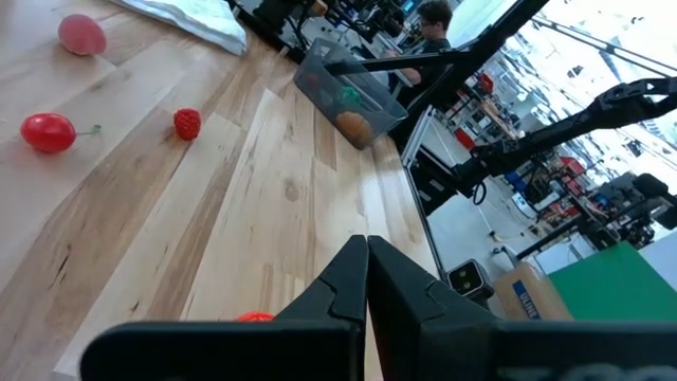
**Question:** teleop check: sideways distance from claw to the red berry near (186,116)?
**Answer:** 14.8 cm to the left to line up with the red berry near (186,116).

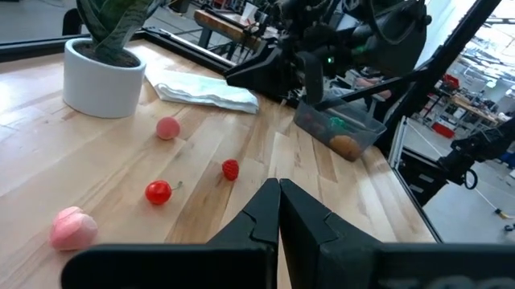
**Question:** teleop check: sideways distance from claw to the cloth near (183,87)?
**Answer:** 16.0 cm to the left to line up with the cloth near (183,87).

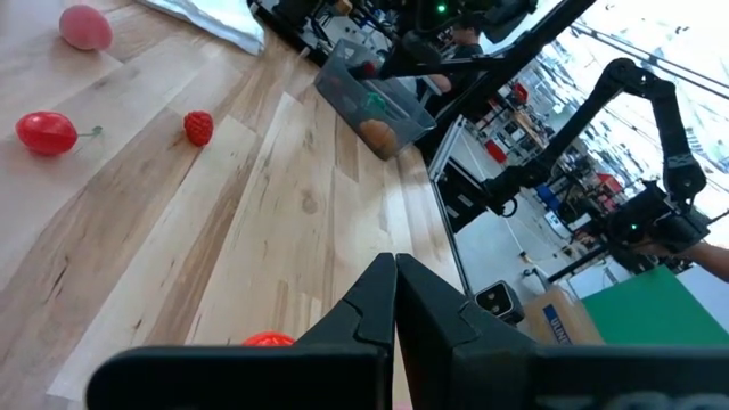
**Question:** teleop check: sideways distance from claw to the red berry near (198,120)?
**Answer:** 15.0 cm to the left to line up with the red berry near (198,120).

